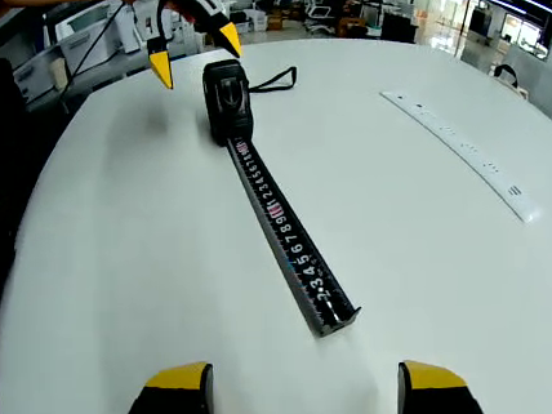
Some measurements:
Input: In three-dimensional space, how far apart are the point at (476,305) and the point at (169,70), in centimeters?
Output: 37.7 cm or so.
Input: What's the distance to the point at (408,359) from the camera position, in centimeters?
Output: I'd estimate 13.4 cm.
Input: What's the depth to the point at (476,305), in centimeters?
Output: Roughly 15.1 cm.
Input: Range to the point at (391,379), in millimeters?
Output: It's 127 mm away.
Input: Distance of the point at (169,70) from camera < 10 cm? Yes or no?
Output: No
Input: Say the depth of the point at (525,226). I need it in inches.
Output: I'd estimate 7.7 in.
